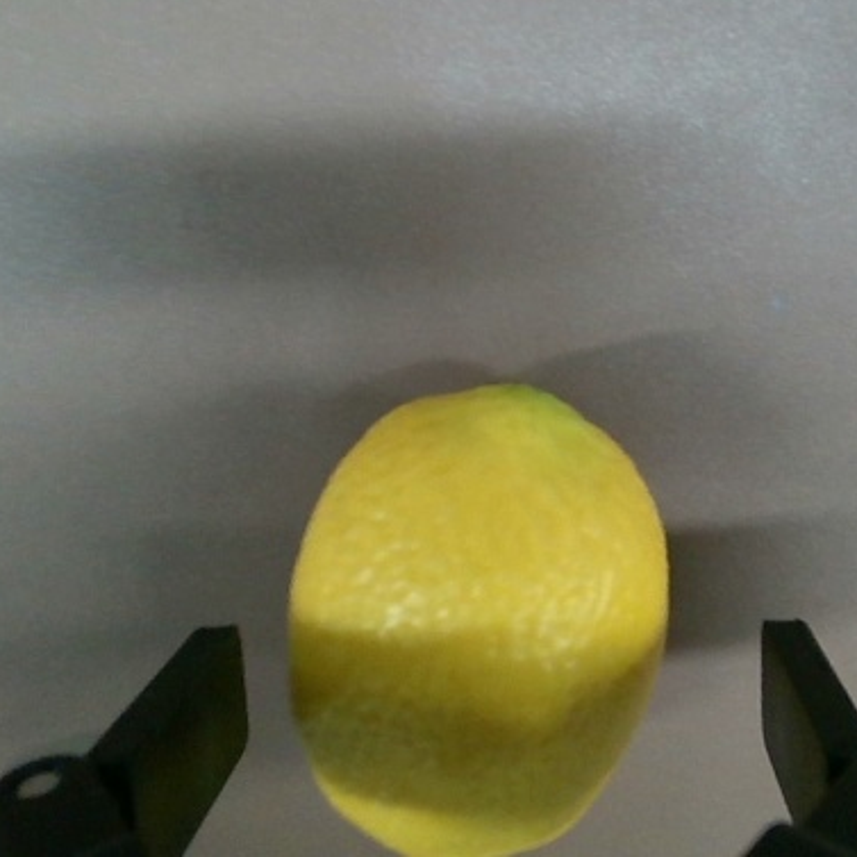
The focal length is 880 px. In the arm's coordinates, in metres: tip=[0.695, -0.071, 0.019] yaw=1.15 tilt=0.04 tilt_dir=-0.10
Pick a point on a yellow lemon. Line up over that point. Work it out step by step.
Yellow lemon: pixel (478, 619)
Where the gripper would land: (504, 635)
Error right in the image ~ -0.001 m
Error up in the image ~ 0.022 m
Image right, in the arm's axes = (cos(yaw), sin(yaw)) = (cos(1.15), sin(1.15)) = (0.408, 0.913)
Image up, in the arm's axes = (-sin(yaw), cos(yaw)) = (-0.913, 0.408)
Move = error right * image right + error up * image up = -0.001 * (0.408, 0.913) + 0.022 * (-0.913, 0.408) = (-0.020, 0.008) m
Target = tip + move = (0.695, -0.071) + (-0.020, 0.008) = (0.675, -0.063) m
Length of the move = sqrt((-0.020)**2 + 0.008**2) = 0.022 m
Lined up before moving (within 0.02 m)? 0.022 >= 0.02, so no
